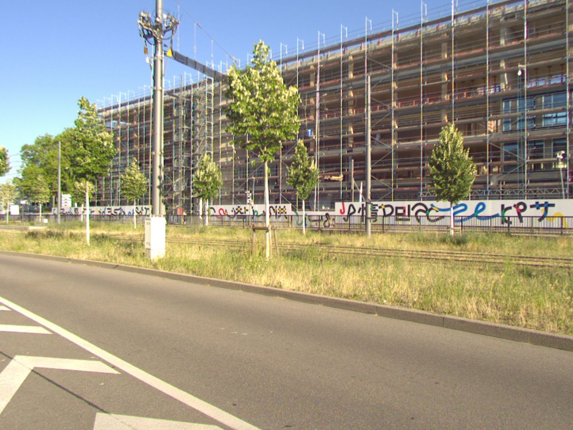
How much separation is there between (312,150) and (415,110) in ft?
45.0

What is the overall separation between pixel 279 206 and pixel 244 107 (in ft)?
139

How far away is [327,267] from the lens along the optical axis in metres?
11.2

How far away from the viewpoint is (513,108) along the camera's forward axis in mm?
41255

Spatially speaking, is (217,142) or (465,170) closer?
(465,170)

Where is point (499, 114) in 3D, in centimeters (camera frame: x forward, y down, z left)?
(4145, -880, -1923)

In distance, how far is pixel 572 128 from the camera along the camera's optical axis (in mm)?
38565

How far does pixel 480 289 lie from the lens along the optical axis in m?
8.26

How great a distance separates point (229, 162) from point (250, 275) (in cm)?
5596

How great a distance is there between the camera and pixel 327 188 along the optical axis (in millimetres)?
53758

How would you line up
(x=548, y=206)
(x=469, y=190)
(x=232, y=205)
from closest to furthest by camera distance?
(x=469, y=190)
(x=548, y=206)
(x=232, y=205)

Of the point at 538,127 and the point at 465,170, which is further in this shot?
the point at 538,127

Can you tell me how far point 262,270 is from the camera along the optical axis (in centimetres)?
930

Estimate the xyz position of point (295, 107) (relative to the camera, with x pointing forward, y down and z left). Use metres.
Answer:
(12.70, -2.91, -0.25)

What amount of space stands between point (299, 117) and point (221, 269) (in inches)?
210

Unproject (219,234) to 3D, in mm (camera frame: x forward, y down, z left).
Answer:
(33861, 1360, 4922)

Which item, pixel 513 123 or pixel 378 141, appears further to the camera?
pixel 378 141

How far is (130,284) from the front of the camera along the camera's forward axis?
960cm

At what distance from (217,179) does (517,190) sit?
26164 millimetres

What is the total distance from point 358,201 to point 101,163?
1405 inches

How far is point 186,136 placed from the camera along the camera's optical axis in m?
71.0

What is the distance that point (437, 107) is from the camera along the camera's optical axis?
45752 millimetres

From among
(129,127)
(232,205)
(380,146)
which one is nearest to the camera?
(380,146)
